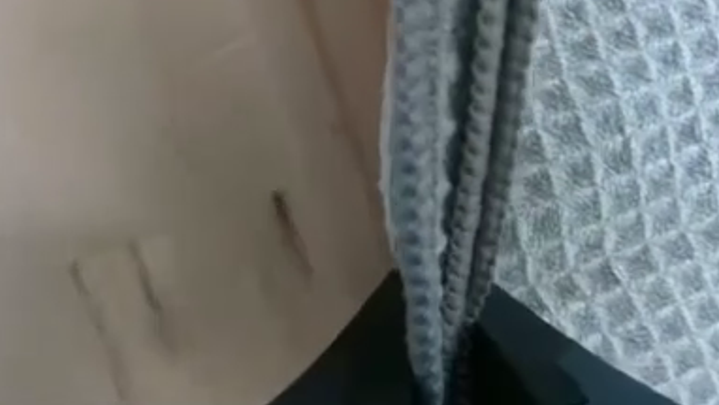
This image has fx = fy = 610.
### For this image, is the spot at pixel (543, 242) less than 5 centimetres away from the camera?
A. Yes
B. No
B.

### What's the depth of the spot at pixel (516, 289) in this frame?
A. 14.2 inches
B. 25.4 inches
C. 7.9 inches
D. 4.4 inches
D.

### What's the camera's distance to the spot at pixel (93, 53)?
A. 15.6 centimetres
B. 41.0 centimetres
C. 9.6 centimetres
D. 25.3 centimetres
C.

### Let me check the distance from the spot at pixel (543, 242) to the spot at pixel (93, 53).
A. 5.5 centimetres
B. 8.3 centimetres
B.

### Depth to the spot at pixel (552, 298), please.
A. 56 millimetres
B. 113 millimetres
B.

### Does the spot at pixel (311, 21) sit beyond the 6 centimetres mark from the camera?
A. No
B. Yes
B.

